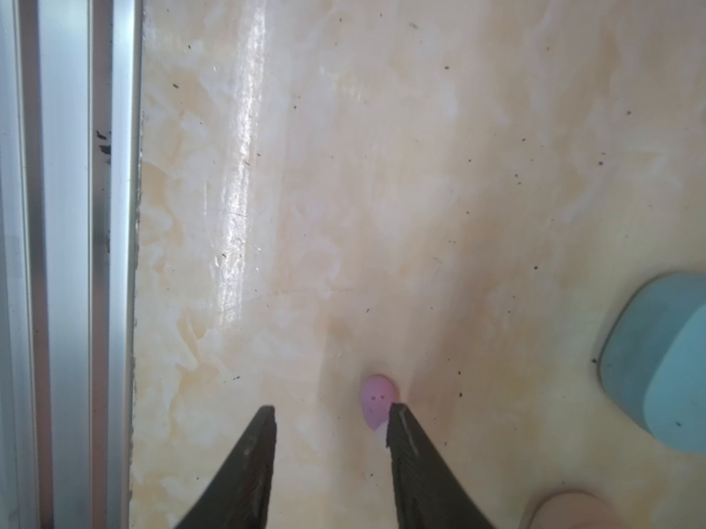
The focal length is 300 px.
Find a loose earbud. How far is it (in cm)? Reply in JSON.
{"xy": [377, 398], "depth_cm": 13.0}
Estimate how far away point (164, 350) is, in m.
0.14
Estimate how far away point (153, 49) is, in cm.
11.3
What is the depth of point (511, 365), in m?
0.13
